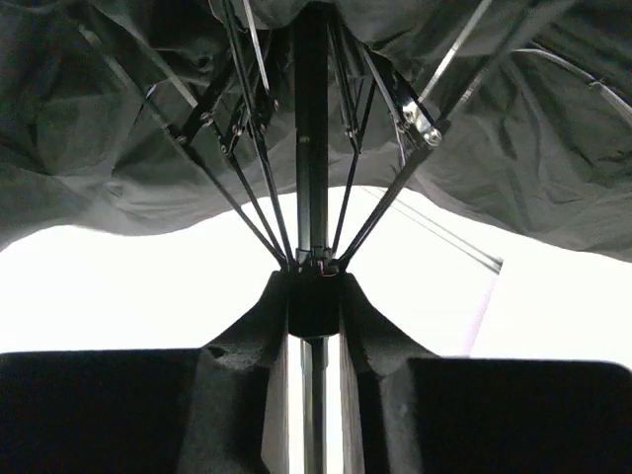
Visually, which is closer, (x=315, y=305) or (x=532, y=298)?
(x=315, y=305)

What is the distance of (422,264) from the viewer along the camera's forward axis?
887 mm

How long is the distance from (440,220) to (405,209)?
0.085 meters

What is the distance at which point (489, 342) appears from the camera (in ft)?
2.499

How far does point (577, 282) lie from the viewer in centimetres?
62.8

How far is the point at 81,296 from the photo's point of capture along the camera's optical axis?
70.8 centimetres

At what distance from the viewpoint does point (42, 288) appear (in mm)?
696

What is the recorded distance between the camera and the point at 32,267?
702mm

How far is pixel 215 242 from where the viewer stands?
2.599 feet

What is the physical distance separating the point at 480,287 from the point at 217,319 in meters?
0.597

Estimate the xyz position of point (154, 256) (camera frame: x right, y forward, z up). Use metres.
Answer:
(-0.327, 0.757, -0.033)

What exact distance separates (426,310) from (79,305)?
2.282ft

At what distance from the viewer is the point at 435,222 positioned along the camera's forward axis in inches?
35.61

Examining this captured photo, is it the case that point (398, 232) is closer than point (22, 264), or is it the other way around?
point (22, 264)

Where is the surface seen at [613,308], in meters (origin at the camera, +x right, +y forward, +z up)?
(0.413, 0.537, -0.097)

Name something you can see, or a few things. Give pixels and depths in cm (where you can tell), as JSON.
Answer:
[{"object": "black runner", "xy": [314, 301], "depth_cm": 12.6}, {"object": "ribs", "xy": [248, 159]}, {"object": "black inner fabric", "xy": [119, 129]}]

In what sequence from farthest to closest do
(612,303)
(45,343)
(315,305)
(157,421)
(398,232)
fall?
(398,232)
(45,343)
(612,303)
(315,305)
(157,421)

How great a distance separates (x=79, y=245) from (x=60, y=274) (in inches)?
2.41
